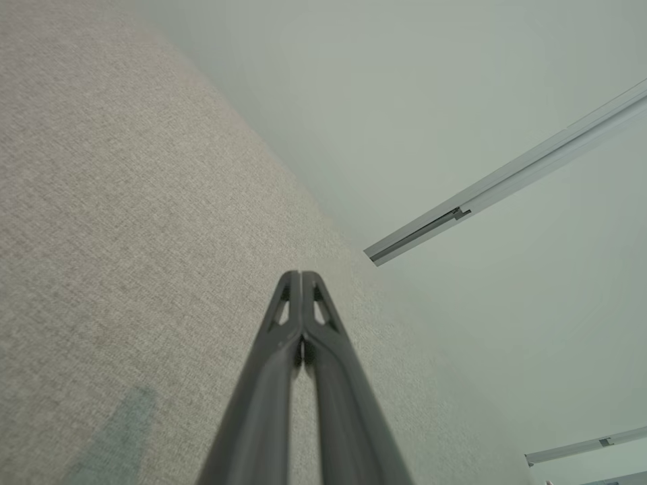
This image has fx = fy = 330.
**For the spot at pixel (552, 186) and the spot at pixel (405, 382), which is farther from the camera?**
the spot at pixel (552, 186)

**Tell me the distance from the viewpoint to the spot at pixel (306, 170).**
71.4 cm

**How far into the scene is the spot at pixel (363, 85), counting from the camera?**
62.4 cm

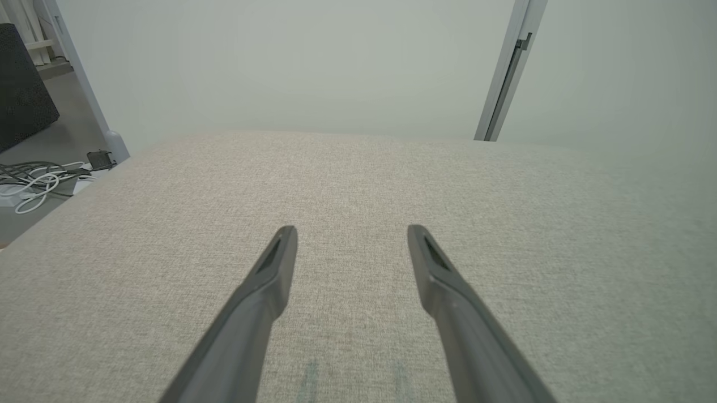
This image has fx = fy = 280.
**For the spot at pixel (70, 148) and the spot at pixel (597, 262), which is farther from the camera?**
the spot at pixel (70, 148)

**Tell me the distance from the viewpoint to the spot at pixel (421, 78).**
64.8 cm

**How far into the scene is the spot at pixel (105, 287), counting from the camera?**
18.6 cm

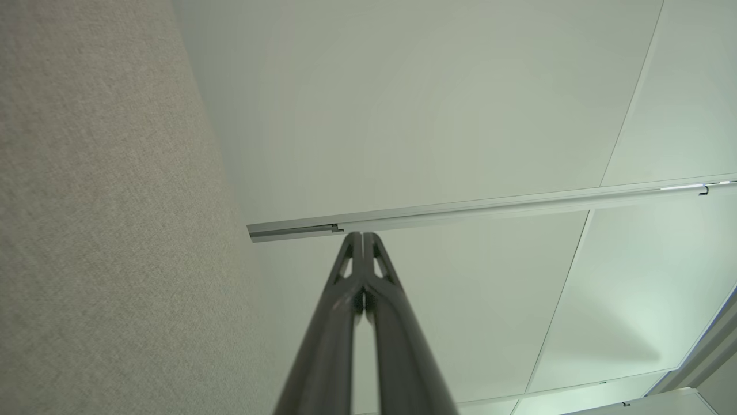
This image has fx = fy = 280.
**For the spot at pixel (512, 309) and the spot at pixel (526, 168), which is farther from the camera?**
the spot at pixel (512, 309)

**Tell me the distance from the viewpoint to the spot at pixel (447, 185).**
74.3 cm

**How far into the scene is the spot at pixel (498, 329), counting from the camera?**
105.6 cm

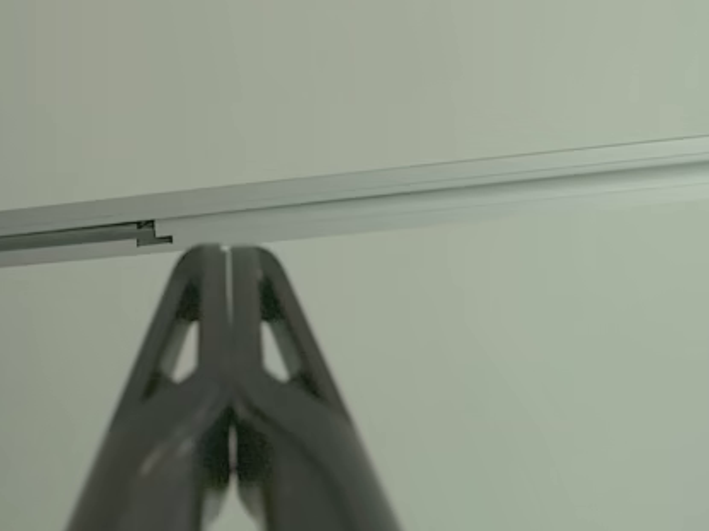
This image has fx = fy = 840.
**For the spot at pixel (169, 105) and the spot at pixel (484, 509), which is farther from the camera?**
the spot at pixel (484, 509)

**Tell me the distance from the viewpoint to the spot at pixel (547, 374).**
95.6 cm

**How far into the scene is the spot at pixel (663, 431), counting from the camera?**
103.9 cm

